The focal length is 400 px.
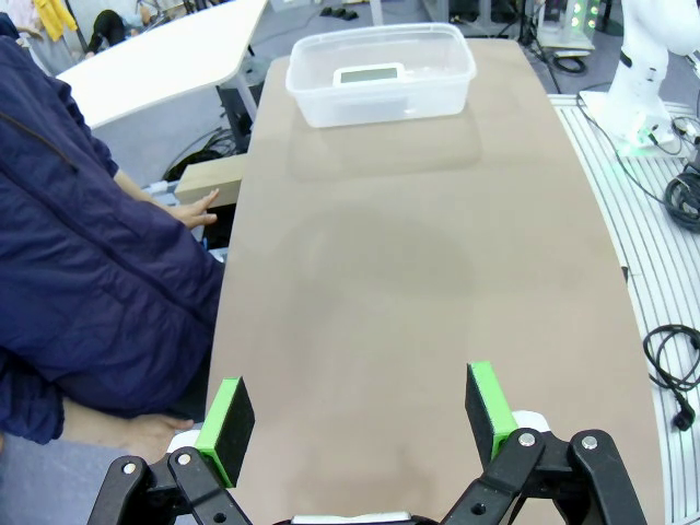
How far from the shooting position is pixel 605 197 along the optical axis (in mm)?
708

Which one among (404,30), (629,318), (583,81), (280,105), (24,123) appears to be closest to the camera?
(24,123)

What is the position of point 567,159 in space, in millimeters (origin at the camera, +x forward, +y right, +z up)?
(600, 369, 188)

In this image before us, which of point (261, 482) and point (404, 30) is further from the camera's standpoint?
point (404, 30)

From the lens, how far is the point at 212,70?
91.6 centimetres

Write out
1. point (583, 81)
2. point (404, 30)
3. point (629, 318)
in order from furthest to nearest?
point (583, 81) > point (404, 30) > point (629, 318)

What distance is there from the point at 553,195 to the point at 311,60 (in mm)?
521

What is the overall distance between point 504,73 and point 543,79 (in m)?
1.712

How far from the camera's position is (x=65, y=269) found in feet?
1.371

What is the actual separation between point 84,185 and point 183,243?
217 millimetres

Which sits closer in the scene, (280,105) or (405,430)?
(405,430)

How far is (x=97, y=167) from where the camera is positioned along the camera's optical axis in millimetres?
514

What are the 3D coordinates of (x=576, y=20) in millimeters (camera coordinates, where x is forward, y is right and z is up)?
(2123, 1603, 1777)

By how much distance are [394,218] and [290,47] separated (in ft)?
8.642

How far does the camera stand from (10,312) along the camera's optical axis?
35.1 centimetres

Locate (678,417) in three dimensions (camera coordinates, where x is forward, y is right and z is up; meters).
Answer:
(0.465, 0.542, -0.248)

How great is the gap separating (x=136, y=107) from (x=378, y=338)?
914 mm

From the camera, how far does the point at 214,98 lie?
2.372 meters

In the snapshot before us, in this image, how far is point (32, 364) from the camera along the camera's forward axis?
41.1 cm

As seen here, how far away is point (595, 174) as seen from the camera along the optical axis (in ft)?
2.424

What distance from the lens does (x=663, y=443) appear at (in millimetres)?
463

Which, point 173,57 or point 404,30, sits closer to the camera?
point 404,30

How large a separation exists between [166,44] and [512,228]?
4.058ft
